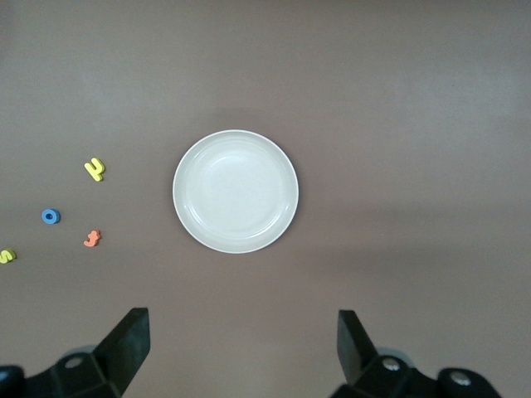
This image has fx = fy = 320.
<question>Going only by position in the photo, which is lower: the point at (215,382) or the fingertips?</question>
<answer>The point at (215,382).</answer>
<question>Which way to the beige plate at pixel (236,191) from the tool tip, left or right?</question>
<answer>Left.</answer>
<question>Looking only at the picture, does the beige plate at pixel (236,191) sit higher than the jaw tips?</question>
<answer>Yes.</answer>
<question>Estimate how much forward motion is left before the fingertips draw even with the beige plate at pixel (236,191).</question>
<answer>369mm.</answer>
